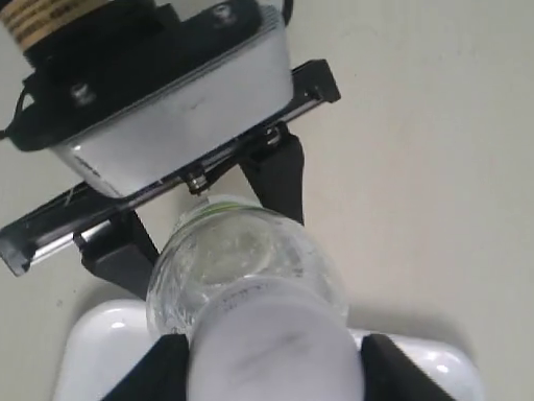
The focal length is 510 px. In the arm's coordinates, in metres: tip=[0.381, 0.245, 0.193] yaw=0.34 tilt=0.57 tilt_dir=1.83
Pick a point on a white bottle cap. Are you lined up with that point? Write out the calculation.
White bottle cap: pixel (273, 387)
Where the gripper would land: (244, 352)
Offset right in the image ≈ -0.003 m
Offset up in the image ≈ -0.001 m
Image right, in the arm's axes = (cos(yaw), sin(yaw)) = (cos(0.34), sin(0.34)) = (0.943, 0.333)
Image up, in the arm's axes = (-sin(yaw), cos(yaw)) = (-0.333, 0.943)
Move = offset right × image right + offset up × image up = -0.003 × (0.943, 0.333) + (-0.001) × (-0.333, 0.943) = (-0.002, -0.002) m
Goal = tip + move = (0.381, 0.245) + (-0.002, -0.002) = (0.379, 0.243) m
Distance to move = √((-0.002)² + (-0.002)²) = 0.003 m
Lined up (within 0.02 m)? 0.003 < 0.02, so yes
